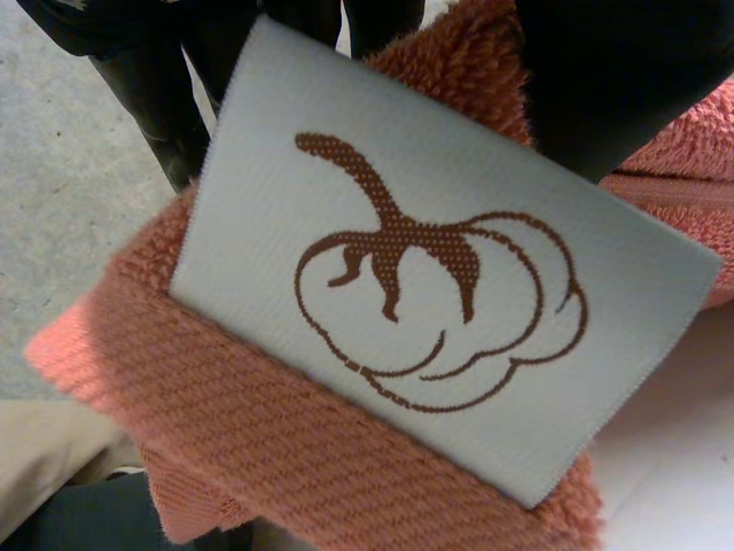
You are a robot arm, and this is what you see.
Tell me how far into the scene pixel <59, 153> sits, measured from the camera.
0.529 m
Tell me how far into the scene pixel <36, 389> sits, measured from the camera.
0.541 m
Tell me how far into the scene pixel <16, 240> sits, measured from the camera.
0.519 m
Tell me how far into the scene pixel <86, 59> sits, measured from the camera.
0.533 m
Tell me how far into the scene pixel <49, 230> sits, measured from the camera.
0.532 m
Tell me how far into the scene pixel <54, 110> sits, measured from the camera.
0.523 m
